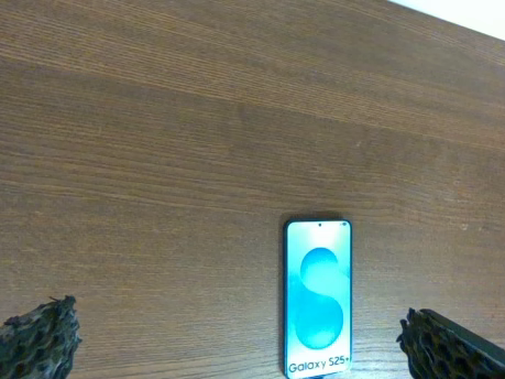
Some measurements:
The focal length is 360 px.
How far should the hand move laterally to line up with the phone at (318, 238)? No need to be exact.
0.07 m right
Is the phone at (318, 238) still farther away than 0.3 m along the line the tool tip is pointing? Reply YES or NO.
NO
